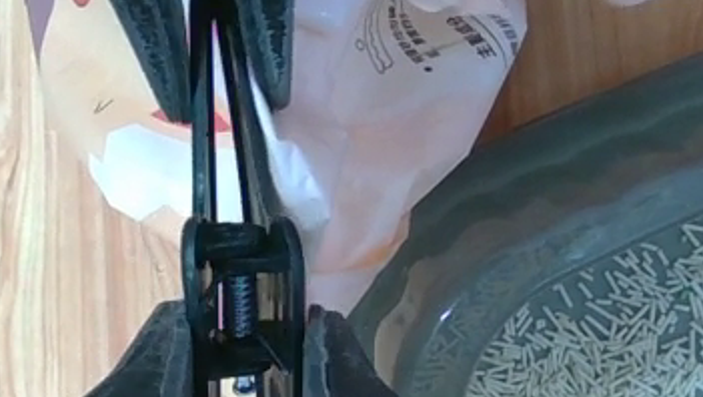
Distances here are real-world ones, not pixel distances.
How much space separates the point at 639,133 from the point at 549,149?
0.068 ft

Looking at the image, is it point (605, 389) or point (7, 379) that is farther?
point (7, 379)

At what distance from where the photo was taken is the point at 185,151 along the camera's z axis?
185mm

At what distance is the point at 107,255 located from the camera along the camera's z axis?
31.0 cm

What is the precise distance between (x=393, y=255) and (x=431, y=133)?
3.0 cm

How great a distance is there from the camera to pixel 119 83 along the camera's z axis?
0.207m

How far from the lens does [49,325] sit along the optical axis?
0.312 meters

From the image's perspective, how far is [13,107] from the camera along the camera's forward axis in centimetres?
31.8

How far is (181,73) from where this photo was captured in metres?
0.136

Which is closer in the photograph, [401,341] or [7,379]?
[401,341]

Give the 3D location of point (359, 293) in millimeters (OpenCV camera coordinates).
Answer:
(1, 20, 182)

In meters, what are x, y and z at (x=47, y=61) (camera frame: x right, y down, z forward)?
(-0.084, -0.038, 0.229)

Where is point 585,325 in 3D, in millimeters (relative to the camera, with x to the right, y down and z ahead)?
(73, 41, 282)

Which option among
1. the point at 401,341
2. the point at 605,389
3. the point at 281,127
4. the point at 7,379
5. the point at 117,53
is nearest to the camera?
the point at 281,127

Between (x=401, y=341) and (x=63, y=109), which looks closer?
(x=401, y=341)

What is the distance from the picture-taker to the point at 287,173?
6.35 inches

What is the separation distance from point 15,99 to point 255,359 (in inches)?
8.79

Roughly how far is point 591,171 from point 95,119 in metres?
0.119

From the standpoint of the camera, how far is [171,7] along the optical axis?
123 millimetres

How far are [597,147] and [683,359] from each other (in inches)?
3.80

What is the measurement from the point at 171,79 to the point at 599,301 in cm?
18.9

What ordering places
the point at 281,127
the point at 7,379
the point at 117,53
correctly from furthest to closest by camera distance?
the point at 7,379 → the point at 117,53 → the point at 281,127

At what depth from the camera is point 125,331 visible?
308mm
